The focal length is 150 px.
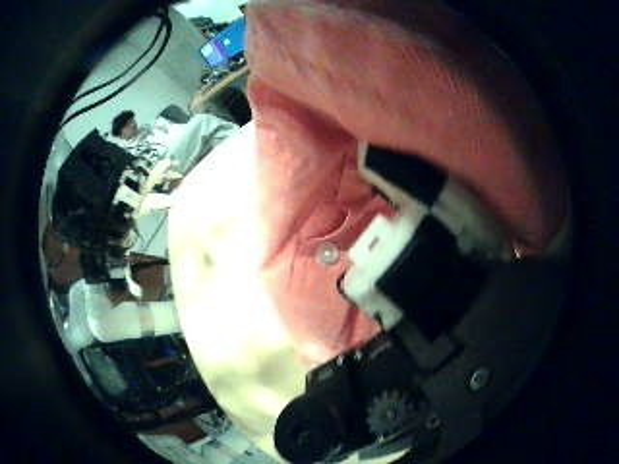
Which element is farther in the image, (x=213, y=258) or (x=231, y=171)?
(x=231, y=171)

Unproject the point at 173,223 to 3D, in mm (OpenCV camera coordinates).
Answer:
(-424, -16, 366)

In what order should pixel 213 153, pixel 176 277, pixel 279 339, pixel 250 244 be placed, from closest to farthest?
1. pixel 279 339
2. pixel 250 244
3. pixel 176 277
4. pixel 213 153

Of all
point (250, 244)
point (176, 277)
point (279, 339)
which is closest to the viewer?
point (279, 339)

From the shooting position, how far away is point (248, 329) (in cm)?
20.9

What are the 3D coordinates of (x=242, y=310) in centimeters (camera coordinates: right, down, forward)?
(-10.8, 14.3, 22.1)

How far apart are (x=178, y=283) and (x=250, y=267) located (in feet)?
0.853

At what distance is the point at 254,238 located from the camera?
0.807 ft

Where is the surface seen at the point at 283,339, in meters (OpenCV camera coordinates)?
(-0.033, 0.170, 0.189)

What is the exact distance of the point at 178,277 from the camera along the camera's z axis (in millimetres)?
297

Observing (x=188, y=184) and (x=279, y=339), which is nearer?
(x=279, y=339)

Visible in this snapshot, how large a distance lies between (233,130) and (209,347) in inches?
45.91

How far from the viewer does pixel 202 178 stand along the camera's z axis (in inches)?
14.17

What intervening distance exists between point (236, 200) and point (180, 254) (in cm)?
23.3

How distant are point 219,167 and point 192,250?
22.8cm

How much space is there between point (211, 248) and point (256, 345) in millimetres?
208

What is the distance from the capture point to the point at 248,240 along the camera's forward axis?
24.9cm

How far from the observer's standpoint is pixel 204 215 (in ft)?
1.020

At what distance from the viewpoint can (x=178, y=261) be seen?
0.309 metres

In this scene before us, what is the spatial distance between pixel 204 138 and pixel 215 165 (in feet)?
2.201

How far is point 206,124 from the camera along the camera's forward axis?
667 mm

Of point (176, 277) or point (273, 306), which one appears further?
point (176, 277)

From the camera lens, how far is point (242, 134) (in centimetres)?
35.1
